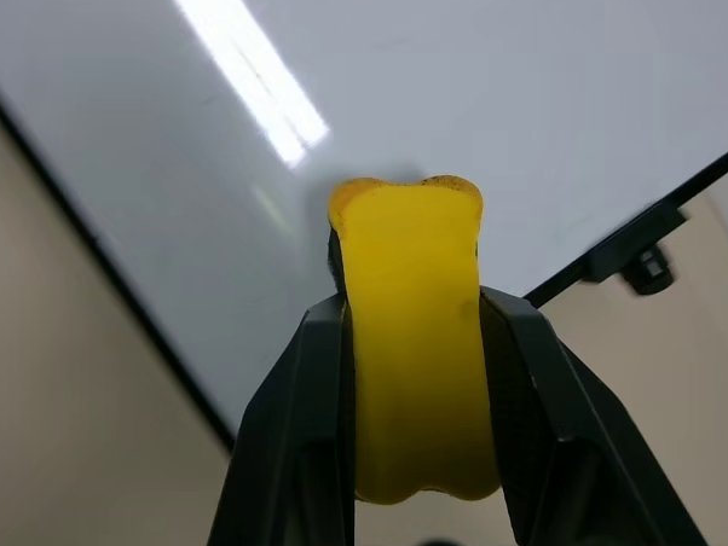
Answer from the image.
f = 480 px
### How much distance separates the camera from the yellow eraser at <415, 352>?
88 millimetres, roughly.

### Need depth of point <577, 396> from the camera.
66 millimetres from the camera.

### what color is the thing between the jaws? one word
Yellow

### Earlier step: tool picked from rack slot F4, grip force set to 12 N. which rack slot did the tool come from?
slot F4

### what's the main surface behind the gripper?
A glossy white board with thin black edges, with a beige surface beyond it.

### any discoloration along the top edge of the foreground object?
brownish-orange smudges

